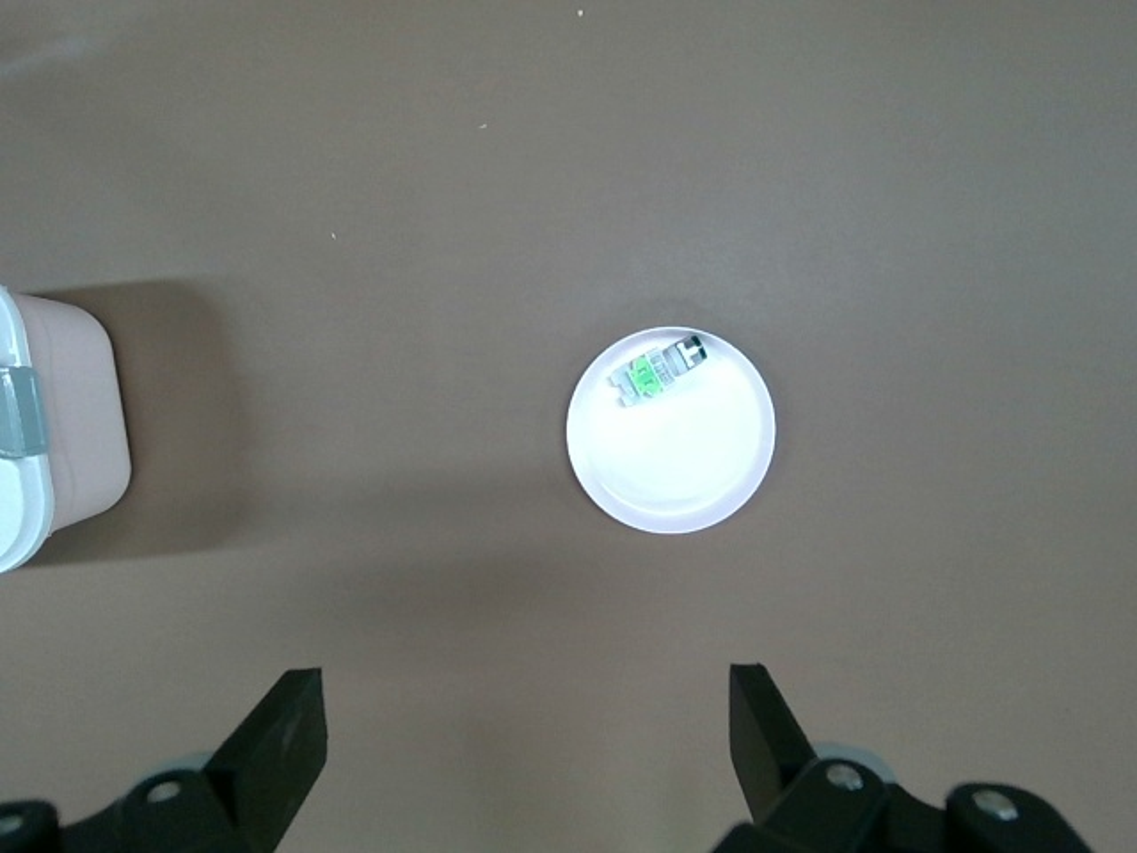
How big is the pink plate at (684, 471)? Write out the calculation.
True size ≈ 18.8 cm
Edge pixels: (565, 430), (775, 430)
Size in pixels = 775 - 565 = 210 px
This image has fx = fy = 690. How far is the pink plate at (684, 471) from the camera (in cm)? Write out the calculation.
Depth = focal length · true size / size in pixels = 690 · 18.8 / 210 = 61.8 cm
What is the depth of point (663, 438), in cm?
62.9
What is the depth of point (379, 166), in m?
0.618
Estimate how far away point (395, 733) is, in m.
0.666
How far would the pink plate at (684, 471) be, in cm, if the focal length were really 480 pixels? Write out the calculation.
Depth = focal length · true size / size in pixels = 480 · 18.8 / 210 = 43.0 cm
